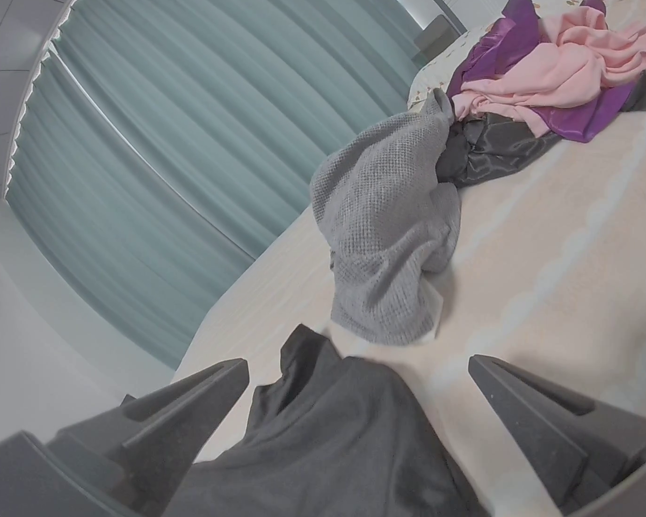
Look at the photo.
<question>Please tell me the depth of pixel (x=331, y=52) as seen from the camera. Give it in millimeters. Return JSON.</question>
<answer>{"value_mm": 1041}</answer>
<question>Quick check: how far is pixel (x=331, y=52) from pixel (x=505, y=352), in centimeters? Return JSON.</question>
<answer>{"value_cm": 148.5}</answer>
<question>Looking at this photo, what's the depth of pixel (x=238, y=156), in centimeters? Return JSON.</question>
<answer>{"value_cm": 130.7}</answer>
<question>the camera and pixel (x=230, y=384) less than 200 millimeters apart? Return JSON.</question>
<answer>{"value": true}</answer>
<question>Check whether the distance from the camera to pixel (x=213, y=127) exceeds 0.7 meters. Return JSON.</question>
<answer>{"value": true}</answer>
